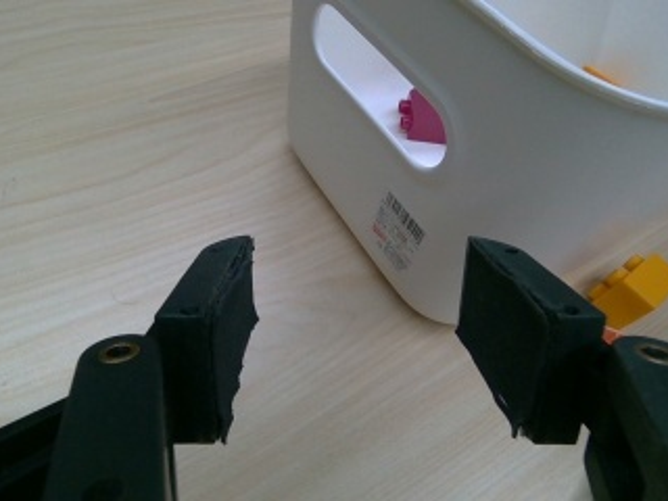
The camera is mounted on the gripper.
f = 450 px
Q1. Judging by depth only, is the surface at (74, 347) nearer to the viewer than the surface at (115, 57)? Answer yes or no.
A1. Yes

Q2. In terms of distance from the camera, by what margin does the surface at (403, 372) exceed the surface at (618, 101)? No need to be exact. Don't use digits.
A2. Eleven centimetres

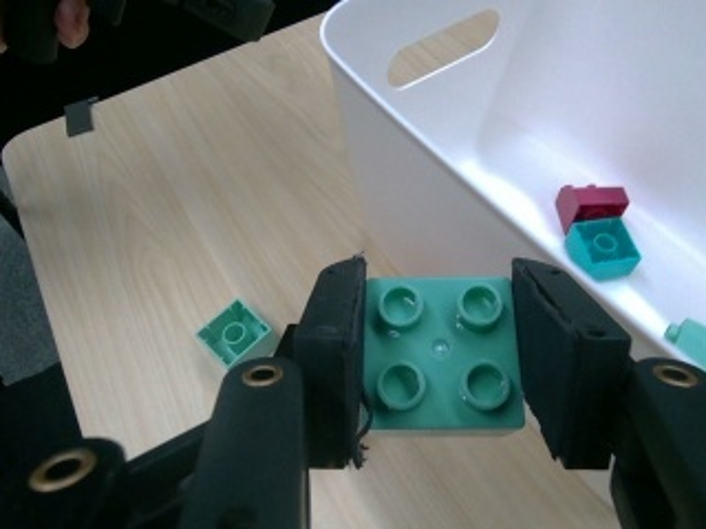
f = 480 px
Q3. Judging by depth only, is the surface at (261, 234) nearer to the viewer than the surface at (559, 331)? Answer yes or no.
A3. No

